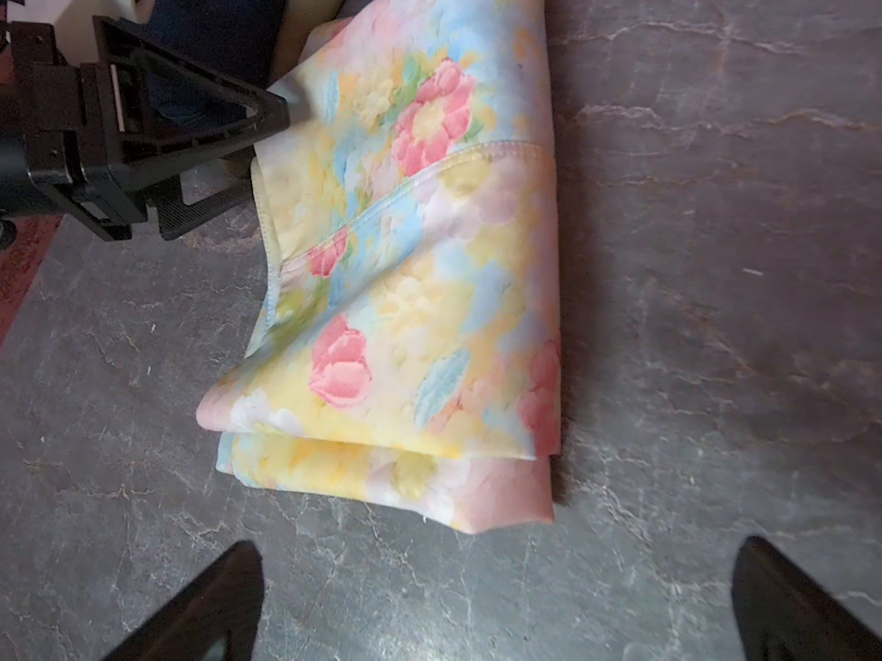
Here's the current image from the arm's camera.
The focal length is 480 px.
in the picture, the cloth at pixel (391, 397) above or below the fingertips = above
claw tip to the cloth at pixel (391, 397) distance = 0.096 m
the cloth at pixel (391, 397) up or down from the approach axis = down
